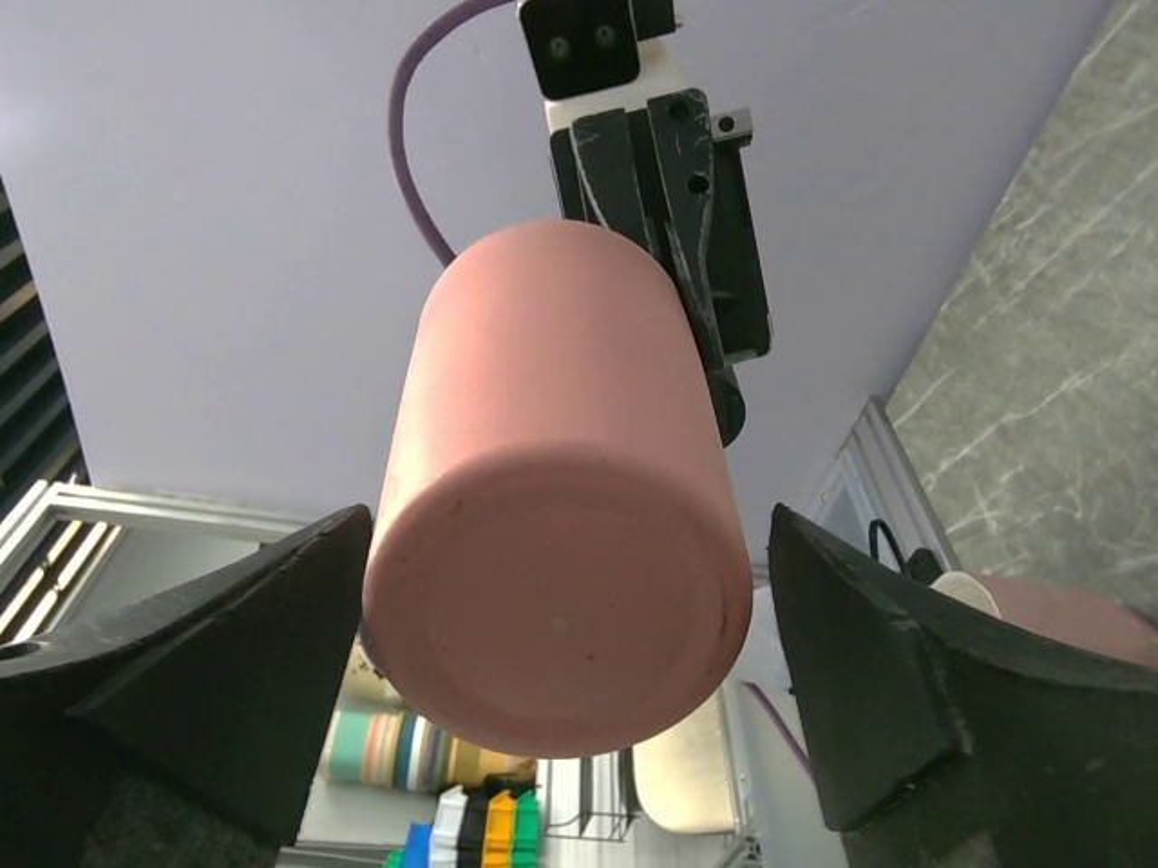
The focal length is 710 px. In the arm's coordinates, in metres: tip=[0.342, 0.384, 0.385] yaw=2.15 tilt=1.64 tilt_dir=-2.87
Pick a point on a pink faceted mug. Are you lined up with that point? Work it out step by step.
Pink faceted mug: pixel (556, 595)
Spot straight below the gripper: right of the image
Gap right in the image ≈ 0.016 m (measured parallel to the ground, though from here the point appears left of the landing spot)
Gap up in the image ≈ -0.039 m
Image right, in the arm's axes = (cos(yaw), sin(yaw)) = (cos(2.15), sin(2.15)) = (-0.547, 0.837)
Image up, in the arm's axes = (-sin(yaw), cos(yaw)) = (-0.837, -0.547)
Move = gap right × image right + gap up × image up = 0.016 × (-0.547, 0.837) + (-0.039) × (-0.837, -0.547) = (0.024, 0.035) m
Target = tip + move = (0.342, 0.384) + (0.024, 0.035) = (0.366, 0.419) m
Length of the move = √(0.024² + 0.035²) = 0.042 m
Lined up (within 0.02 m)? 0.042 ≥ 0.02, so no
